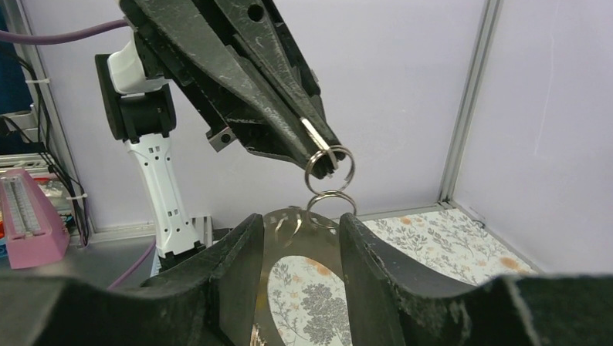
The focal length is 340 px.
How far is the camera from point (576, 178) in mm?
685

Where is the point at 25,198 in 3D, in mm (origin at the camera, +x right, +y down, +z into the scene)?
(-580, 53, 673)

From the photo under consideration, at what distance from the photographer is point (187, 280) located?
74mm

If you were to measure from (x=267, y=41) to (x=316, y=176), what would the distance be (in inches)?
2.64

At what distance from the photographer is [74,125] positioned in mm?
708

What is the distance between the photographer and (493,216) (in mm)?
905

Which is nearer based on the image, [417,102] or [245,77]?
[245,77]

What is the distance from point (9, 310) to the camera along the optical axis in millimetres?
31

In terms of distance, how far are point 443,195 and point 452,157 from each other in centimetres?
13.2

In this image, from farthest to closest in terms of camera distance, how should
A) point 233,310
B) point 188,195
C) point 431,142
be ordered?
point 431,142 > point 188,195 > point 233,310

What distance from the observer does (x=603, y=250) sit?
0.648 meters

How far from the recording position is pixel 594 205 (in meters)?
0.657

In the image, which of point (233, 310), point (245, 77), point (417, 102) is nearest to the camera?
point (233, 310)

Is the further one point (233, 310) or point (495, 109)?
point (495, 109)

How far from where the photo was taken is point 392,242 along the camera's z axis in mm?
831

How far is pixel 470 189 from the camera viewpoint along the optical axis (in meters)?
0.982

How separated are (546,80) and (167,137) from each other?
78.4 cm

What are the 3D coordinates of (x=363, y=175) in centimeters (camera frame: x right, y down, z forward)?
(16.4, 0.7, 97.2)

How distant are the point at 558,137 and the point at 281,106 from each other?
79.1 centimetres

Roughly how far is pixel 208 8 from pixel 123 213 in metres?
0.805

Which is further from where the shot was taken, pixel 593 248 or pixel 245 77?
pixel 593 248

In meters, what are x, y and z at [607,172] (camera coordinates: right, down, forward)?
(0.569, -0.001, 0.631)

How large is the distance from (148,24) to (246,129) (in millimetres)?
72
